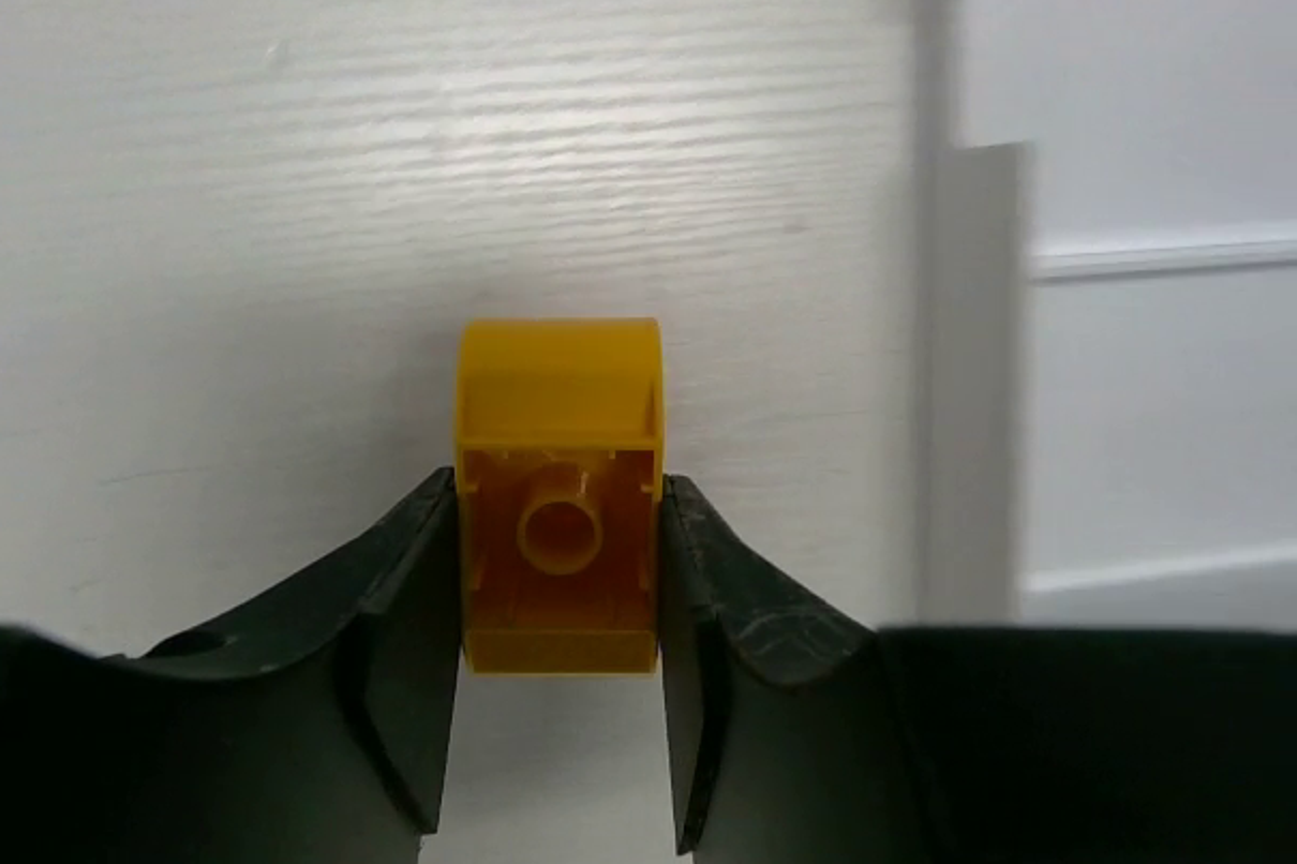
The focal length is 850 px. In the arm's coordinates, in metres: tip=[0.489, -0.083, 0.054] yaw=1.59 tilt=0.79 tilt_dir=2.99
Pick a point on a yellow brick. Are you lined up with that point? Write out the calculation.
Yellow brick: at (558, 401)
Going straight down, the gripper lands at: (564, 492)
Error right in the image ≈ -0.004 m
Error up in the image ≈ 0.019 m
Image right, in the arm's axes = (cos(yaw), sin(yaw)) = (cos(1.59), sin(1.59)) = (-0.019, 1.000)
Image up, in the arm's axes = (-sin(yaw), cos(yaw)) = (-1.000, -0.019)
Move = error right × image right + error up × image up = -0.004 × (-0.019, 1.000) + 0.019 × (-1.000, -0.019) = (-0.019, -0.004) m
New position = tip + move = (0.489, -0.083) + (-0.019, -0.004) = (0.470, -0.087) m
Length of the move = √((-0.019)² + (-0.004)²) = 0.019 m
Lined up (within 0.02 m)? 0.019 < 0.02, so yes
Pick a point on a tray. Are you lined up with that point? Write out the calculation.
Tray: at (976, 305)
Going straight down, the gripper lands at: (564, 492)
Error right in the image ≈ 0.092 m
Error up in the image ≈ 0.034 m
Image right, in the arm's axes = (cos(yaw), sin(yaw)) = (cos(1.59), sin(1.59)) = (-0.019, 1.000)
Image up, in the arm's axes = (-sin(yaw), cos(yaw)) = (-1.000, -0.019)
Move = error right × image right + error up × image up = 0.092 × (-0.019, 1.000) + 0.034 × (-1.000, -0.019) = (-0.036, 0.091) m
New position = tip + move = (0.489, -0.083) + (-0.036, 0.091) = (0.453, 0.008) m
Length of the move = √((-0.036)² + 0.091²) = 0.098 m
Lined up (within 0.02 m)? 0.098 ≥ 0.02, so no
